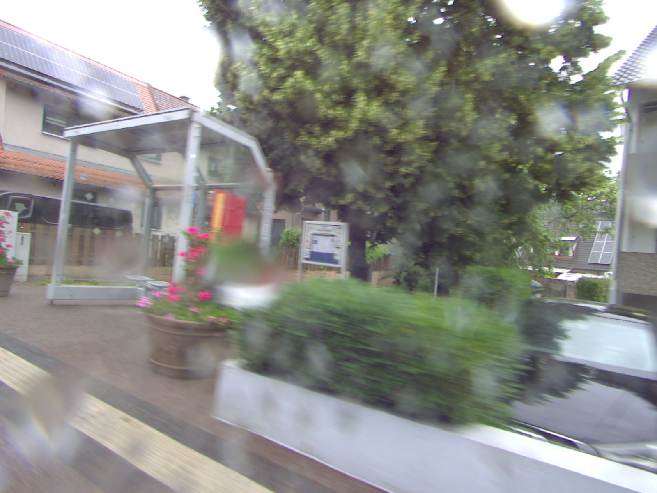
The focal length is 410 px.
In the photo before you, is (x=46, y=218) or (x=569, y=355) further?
(x=46, y=218)

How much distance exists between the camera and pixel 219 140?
18.2ft

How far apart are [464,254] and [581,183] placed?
9.49 ft

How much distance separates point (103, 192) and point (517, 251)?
27971 mm

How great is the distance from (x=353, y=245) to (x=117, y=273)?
20.7ft

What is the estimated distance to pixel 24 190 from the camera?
12552 millimetres

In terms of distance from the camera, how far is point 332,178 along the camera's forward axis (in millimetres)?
6533

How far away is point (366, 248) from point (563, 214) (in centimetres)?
2076

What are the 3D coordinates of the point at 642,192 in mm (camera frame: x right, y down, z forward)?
(8960, -1465, 11636)

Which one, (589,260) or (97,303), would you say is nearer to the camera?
(97,303)

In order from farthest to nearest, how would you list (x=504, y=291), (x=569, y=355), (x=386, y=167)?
(x=504, y=291)
(x=386, y=167)
(x=569, y=355)

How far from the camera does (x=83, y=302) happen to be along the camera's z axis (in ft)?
21.8

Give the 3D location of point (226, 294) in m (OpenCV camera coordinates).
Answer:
(-0.97, 0.44, 3.88)

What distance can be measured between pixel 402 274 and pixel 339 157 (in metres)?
15.4

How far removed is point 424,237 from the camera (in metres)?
8.38

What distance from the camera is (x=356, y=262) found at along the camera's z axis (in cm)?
1048

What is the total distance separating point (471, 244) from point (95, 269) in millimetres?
9263

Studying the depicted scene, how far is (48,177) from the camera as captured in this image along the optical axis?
1282cm

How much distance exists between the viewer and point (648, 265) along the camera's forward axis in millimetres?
11376

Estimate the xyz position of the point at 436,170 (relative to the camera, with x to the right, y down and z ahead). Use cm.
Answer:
(185, -125, 693)

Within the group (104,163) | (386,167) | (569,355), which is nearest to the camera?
(569,355)

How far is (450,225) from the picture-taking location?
798cm

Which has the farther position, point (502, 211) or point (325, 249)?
point (502, 211)
